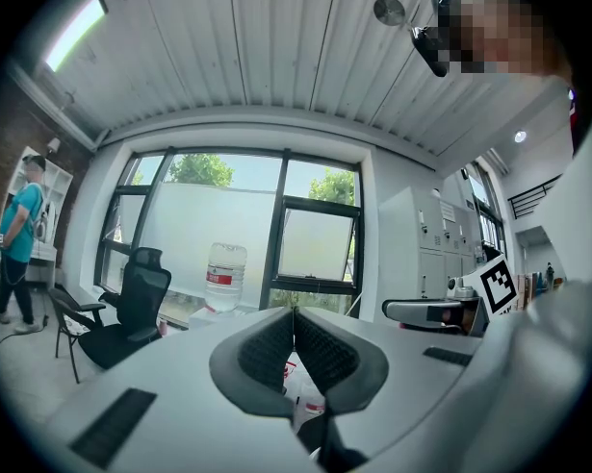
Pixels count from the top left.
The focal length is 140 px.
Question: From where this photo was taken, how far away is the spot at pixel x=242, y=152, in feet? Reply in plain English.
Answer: I'd say 6.0 ft.

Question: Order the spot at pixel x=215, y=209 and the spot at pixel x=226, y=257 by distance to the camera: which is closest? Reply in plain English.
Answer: The spot at pixel x=226, y=257 is in front.

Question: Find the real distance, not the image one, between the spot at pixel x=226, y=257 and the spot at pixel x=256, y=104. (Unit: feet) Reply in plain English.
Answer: 6.3 ft or so.

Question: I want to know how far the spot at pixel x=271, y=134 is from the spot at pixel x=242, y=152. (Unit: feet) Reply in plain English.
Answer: Approximately 1.7 ft.

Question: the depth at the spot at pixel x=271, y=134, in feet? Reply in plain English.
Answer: Roughly 5.2 ft.

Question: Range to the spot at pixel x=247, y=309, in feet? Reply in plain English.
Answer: It's 4.9 ft away.

